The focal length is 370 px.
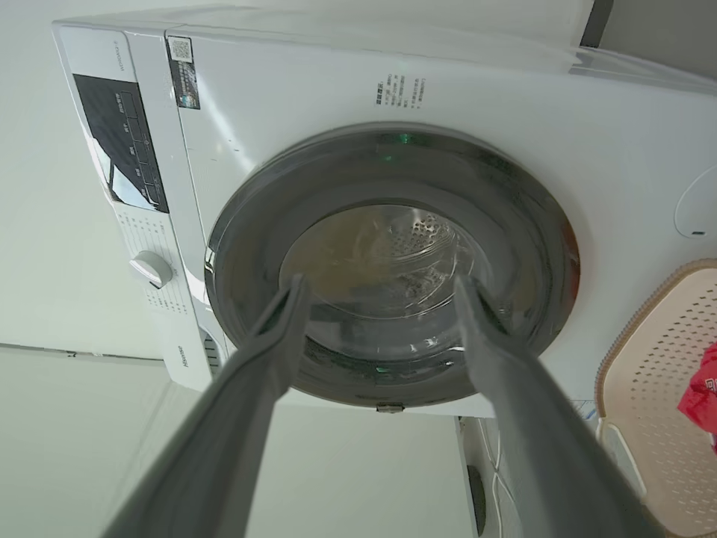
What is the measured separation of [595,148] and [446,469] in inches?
50.19

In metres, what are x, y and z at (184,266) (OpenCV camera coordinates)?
(-0.245, -0.004, 0.531)

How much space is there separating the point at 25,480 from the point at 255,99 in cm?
137.1

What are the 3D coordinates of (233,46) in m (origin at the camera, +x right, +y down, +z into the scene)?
(-0.120, -0.213, 0.352)

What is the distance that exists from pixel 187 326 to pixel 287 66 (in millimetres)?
436

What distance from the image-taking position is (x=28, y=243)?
1154mm

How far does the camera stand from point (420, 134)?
13.85 inches

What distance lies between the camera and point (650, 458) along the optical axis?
0.474m

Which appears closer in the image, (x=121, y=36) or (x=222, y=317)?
(x=121, y=36)

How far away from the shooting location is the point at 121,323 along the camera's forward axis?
1.349 meters

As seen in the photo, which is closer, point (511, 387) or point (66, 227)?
point (511, 387)

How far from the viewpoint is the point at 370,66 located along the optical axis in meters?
0.353

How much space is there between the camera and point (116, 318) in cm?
133.5

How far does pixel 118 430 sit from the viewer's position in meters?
1.228

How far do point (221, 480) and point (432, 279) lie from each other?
0.533m

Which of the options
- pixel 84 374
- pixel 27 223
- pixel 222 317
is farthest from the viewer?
pixel 84 374

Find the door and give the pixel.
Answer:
[393, 246]

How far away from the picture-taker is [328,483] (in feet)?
4.104
